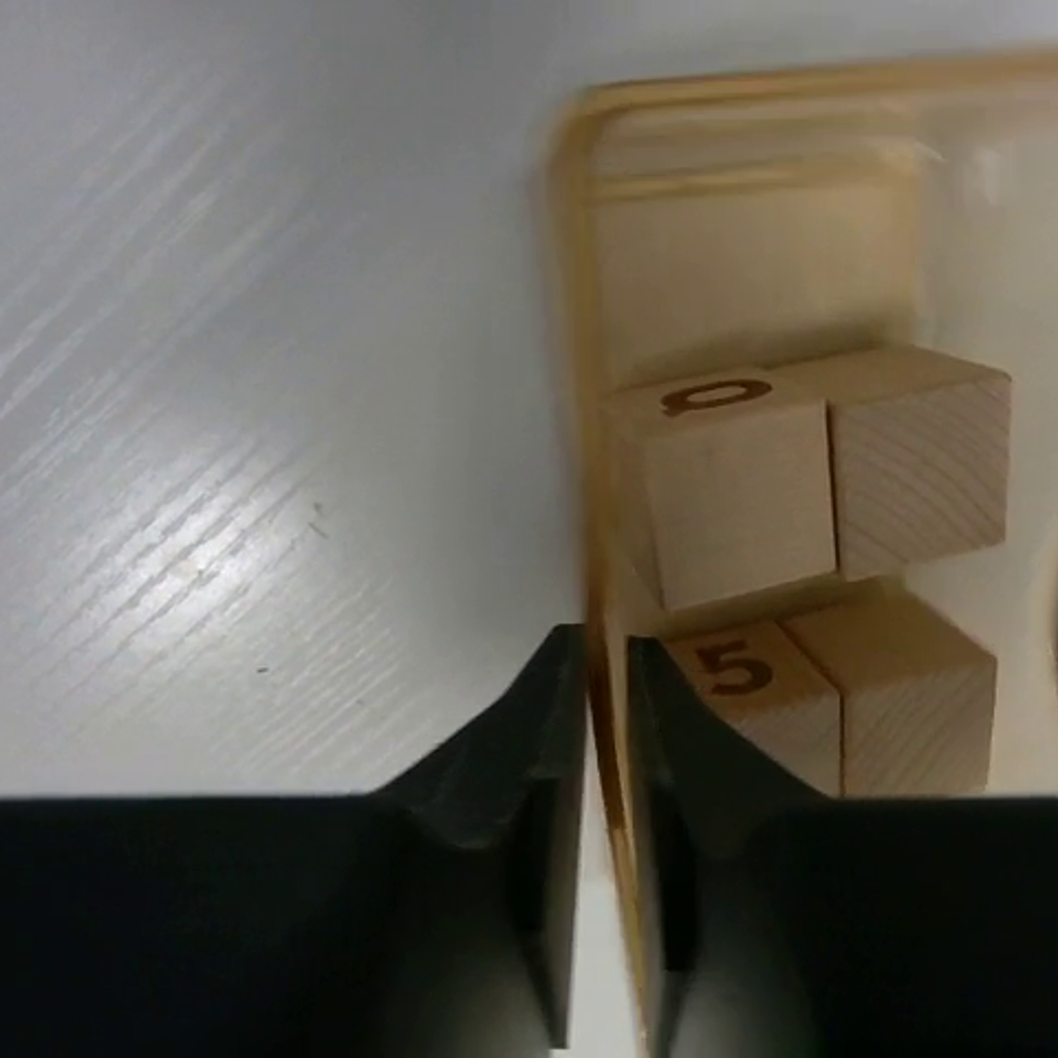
breadth of the wood block at x=721, y=468 ... 0.03 meters
the wood block at x=721, y=468 z distance from camera ... 0.13 meters
